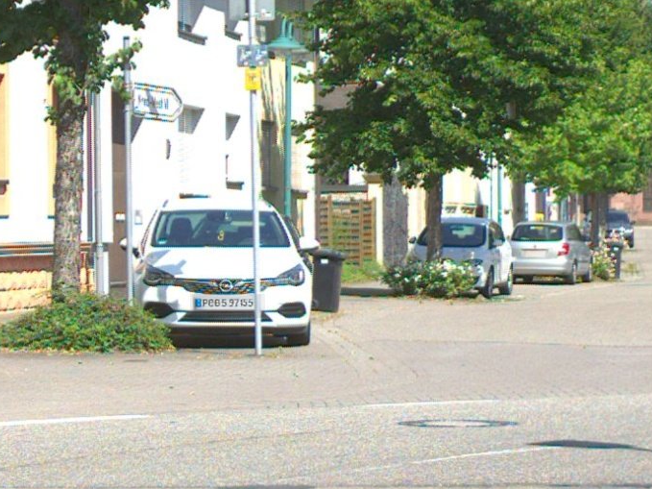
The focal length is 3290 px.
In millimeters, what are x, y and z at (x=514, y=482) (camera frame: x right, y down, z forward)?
(984, 1237, 17246)

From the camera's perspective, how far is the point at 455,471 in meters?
17.9

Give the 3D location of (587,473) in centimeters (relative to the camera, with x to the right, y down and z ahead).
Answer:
(141, 122, 1778)

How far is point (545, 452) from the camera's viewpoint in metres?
19.3

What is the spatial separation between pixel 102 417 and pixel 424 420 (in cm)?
214

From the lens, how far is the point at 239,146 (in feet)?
190

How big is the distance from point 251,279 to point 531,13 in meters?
30.4

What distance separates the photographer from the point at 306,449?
19391 millimetres

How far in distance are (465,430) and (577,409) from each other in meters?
1.98

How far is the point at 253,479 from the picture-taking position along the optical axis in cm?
1757

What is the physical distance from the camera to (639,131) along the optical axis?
79969 millimetres

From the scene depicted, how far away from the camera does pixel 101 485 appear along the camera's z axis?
56.6ft

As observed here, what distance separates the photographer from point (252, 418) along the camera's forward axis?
2183 cm

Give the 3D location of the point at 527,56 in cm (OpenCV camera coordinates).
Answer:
(371, -344, 6087)

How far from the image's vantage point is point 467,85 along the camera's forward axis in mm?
60873
